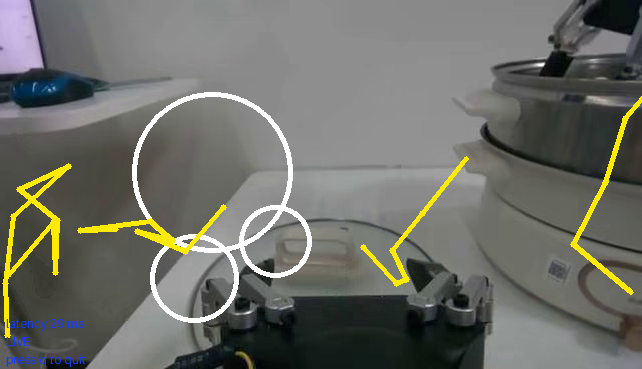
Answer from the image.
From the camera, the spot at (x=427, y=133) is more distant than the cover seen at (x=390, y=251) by twenty-four centimetres.
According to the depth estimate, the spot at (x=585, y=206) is twenty-seven centimetres from the camera.
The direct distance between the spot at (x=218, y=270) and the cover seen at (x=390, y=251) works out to twenty-two centimetres.
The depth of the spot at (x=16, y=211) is eighty-five centimetres.
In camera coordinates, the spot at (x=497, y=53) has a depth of fifty-nine centimetres.
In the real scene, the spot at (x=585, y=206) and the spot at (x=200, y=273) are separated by forty-one centimetres, point to point.
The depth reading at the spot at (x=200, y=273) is forty-one centimetres.
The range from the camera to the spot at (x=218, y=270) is forty-two centimetres.
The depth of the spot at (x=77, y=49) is sixty-seven centimetres.
